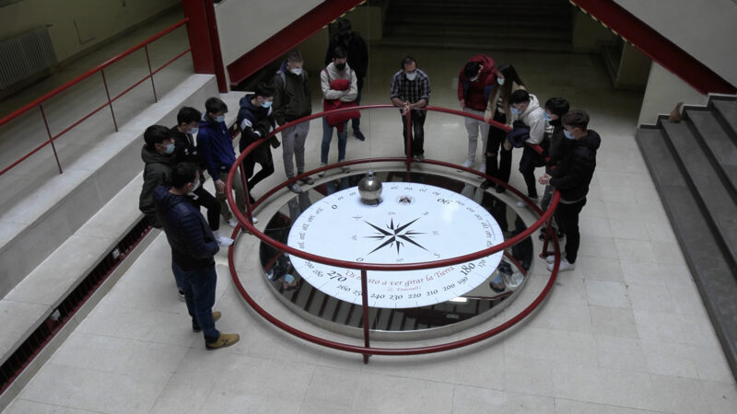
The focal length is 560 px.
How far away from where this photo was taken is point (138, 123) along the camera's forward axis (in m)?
7.69

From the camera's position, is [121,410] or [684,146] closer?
[121,410]

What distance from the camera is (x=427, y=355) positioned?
5.00 m

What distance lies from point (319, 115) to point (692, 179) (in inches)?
186

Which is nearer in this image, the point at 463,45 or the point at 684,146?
the point at 684,146

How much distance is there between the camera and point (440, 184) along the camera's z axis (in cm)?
736

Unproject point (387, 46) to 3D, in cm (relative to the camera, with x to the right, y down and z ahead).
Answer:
(43, -366, 1266)

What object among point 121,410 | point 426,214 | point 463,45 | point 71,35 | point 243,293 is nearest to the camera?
point 121,410

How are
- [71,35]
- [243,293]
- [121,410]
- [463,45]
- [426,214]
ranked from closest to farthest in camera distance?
[121,410]
[243,293]
[426,214]
[71,35]
[463,45]

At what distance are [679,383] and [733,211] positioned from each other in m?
2.62

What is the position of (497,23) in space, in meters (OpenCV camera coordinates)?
(3.03, -4.33, 13.10)

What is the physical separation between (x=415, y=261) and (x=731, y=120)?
4.98 metres

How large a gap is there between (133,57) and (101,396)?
768 centimetres

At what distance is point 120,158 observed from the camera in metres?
6.97

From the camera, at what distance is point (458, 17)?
43.7 feet

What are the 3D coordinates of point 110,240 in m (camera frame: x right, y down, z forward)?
(-2.81, 0.37, 6.04)

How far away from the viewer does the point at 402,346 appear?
508 centimetres

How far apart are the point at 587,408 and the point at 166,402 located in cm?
342

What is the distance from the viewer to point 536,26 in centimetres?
1304

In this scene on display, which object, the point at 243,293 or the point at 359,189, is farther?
the point at 359,189

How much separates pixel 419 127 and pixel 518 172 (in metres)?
1.50

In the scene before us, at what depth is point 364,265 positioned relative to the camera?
14.3 ft

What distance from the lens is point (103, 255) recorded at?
19.3 ft
